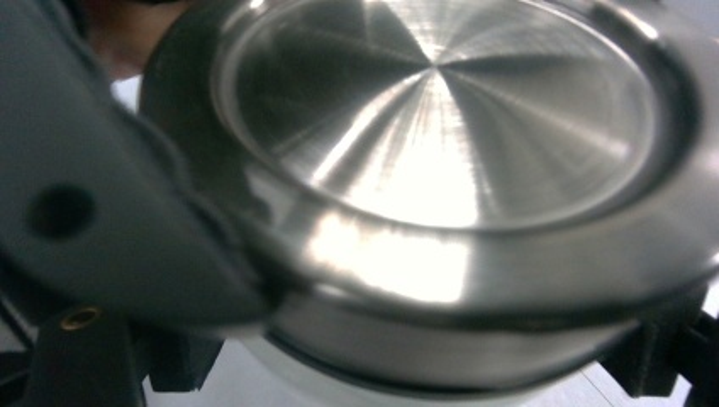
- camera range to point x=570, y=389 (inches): 6
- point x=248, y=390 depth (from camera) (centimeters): 17
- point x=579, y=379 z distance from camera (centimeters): 17
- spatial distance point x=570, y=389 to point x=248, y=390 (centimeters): 15
